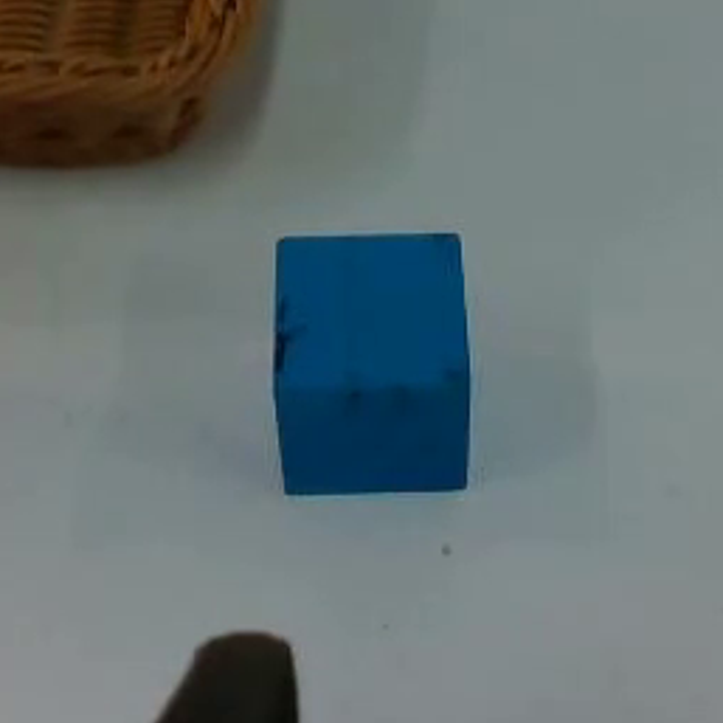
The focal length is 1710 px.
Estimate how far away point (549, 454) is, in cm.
46.6
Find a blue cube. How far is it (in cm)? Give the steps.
Location: (369, 364)
Edges: (372, 234), (372, 493)
Apparent size = 493 - 234 = 259 px
Physical size ~ 6.9 cm
Distance = focal length * physical size / apparent size = 1710 * 6.9 / 259 = 45.6 cm
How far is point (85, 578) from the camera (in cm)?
44.4
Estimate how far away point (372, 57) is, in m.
0.570
